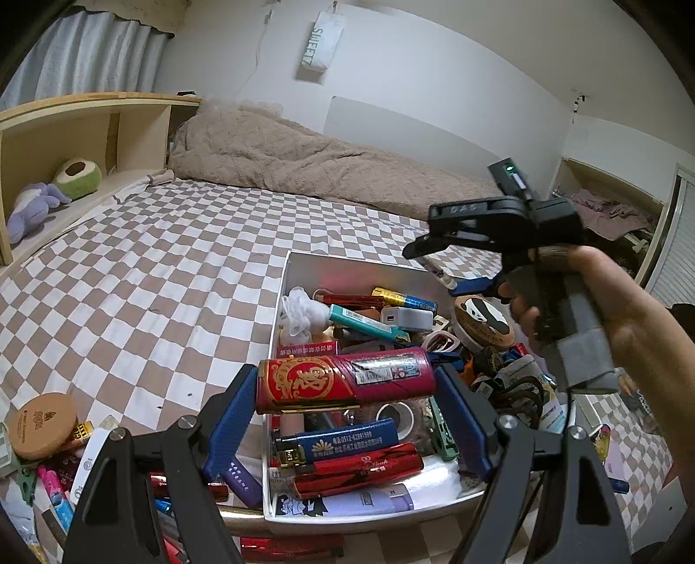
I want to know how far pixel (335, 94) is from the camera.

90.4 centimetres.

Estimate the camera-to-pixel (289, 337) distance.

23.3 centimetres.

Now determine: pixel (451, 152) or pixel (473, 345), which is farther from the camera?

Pixel (451, 152).

